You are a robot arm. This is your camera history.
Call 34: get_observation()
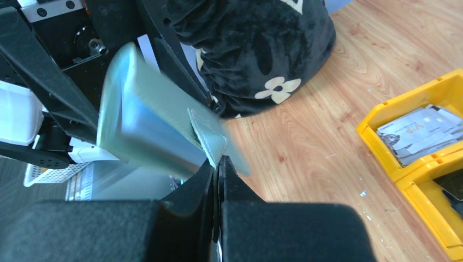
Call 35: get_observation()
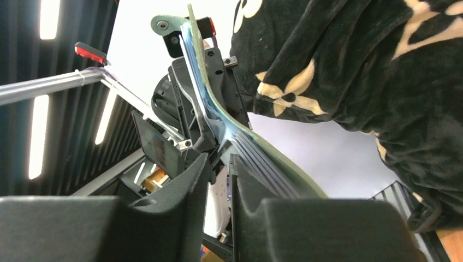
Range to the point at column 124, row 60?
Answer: 77.3 cm
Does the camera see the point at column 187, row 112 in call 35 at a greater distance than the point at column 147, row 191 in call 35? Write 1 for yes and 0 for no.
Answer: 0
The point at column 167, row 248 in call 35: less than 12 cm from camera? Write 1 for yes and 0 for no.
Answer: 1
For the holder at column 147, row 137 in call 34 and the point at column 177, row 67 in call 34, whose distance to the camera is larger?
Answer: the point at column 177, row 67 in call 34
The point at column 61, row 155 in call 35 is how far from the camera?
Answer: 313.6 cm
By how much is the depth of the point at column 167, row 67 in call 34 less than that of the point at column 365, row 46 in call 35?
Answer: 11.4 cm
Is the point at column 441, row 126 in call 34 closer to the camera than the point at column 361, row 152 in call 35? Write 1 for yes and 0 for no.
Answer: 1
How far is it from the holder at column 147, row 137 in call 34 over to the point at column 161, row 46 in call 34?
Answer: 9.5 cm
